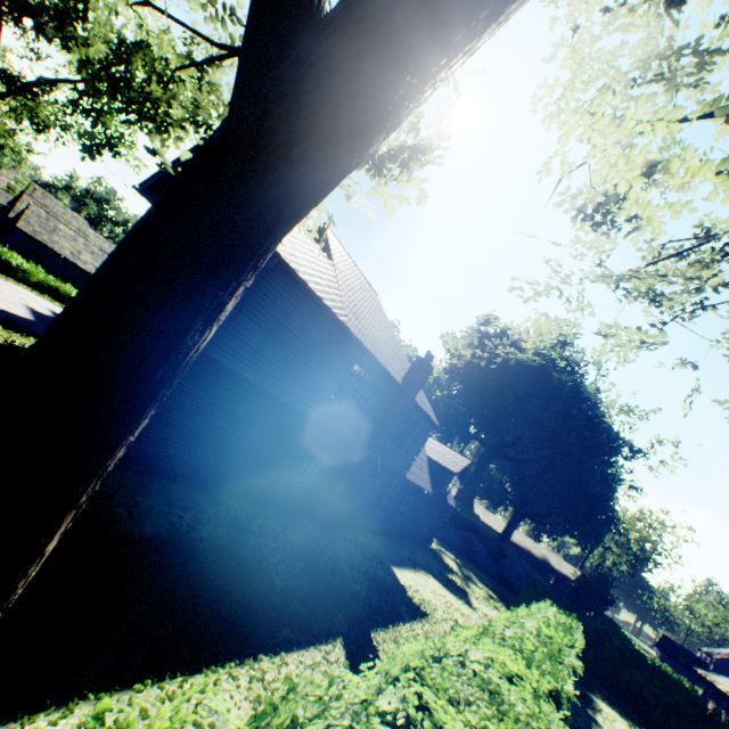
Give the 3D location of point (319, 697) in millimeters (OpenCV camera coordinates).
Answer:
(-406, 3008, 3291)

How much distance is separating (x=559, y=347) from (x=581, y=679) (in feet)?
115

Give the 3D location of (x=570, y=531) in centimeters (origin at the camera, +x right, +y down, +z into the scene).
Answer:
(3677, 2984, 6519)

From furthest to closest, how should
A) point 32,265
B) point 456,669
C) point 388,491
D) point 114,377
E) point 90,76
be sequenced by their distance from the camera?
point 32,265 → point 90,76 → point 388,491 → point 456,669 → point 114,377

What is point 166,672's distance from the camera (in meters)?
5.16

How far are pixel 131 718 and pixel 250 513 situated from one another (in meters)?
9.96

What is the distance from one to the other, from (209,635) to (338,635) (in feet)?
12.2

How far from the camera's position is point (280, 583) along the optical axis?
30.5ft

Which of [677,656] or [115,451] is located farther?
[677,656]

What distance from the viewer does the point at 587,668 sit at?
2233 centimetres

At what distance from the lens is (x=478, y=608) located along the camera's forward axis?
1958cm

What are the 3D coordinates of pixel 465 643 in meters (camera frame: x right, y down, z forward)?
(1.86, 5.14, 6.73)

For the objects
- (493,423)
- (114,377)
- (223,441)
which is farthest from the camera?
(493,423)

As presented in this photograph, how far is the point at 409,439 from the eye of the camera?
21.6m

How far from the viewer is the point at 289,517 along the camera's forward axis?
13461 mm

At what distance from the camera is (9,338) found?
1288cm

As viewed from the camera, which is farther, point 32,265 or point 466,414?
point 466,414

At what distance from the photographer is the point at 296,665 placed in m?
6.89

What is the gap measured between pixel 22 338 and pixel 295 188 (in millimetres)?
17405

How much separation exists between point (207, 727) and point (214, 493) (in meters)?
7.13

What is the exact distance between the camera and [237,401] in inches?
447

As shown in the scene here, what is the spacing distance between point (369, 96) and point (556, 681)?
10.1 metres
